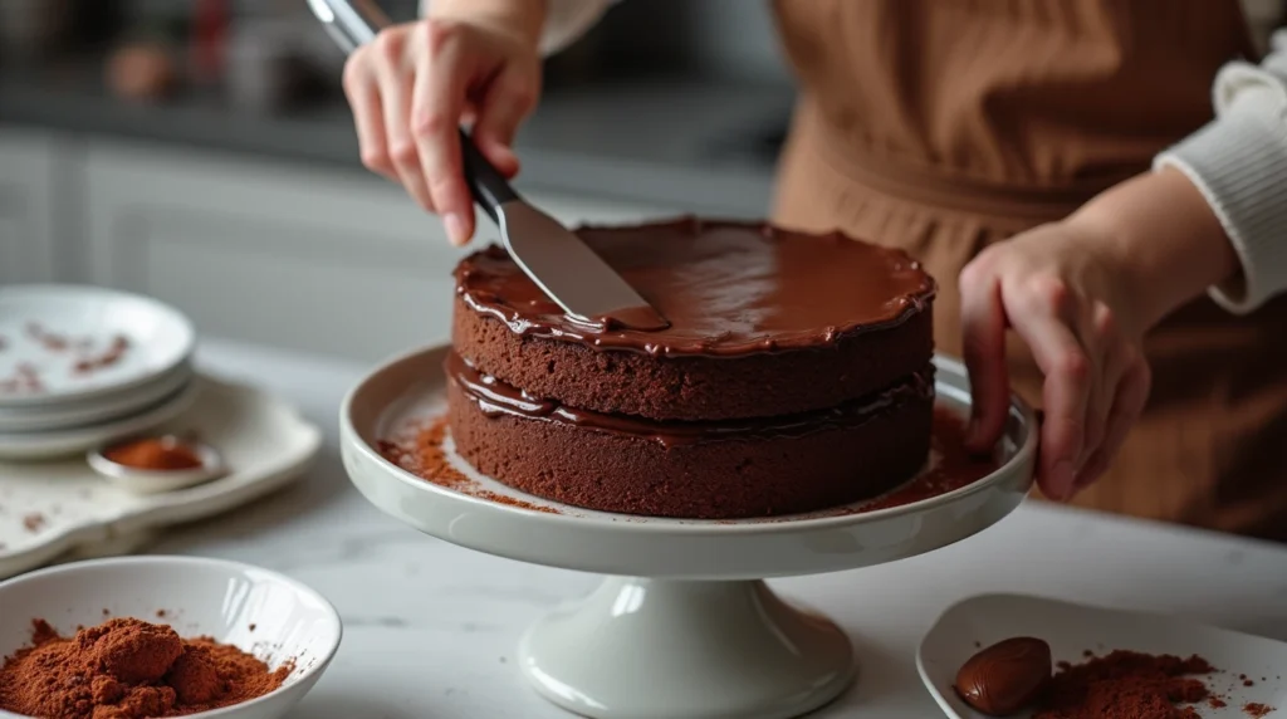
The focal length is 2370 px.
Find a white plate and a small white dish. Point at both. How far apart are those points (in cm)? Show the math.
White plate: at (654, 533), depth ≈ 94.0 cm
Small white dish: at (157, 477), depth ≈ 121.8 cm
Difference across the image ≈ 25.4 cm
Depth difference = 121.8 − 94.0 = 27.8 cm
Straight-line distance = √(difference across the image² + depth difference²) = √(25.4² + 27.8²) = 37.7 cm
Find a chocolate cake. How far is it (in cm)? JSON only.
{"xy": [704, 382], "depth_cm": 99.4}
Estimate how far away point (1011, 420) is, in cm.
111.6
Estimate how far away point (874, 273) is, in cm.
110.2
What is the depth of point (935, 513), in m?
0.973
